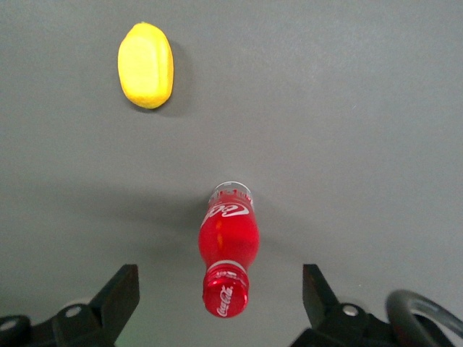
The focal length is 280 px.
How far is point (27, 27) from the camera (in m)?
0.290
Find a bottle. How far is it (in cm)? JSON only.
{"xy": [228, 233], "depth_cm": 18.9}
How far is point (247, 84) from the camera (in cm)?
30.7
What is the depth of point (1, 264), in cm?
34.6
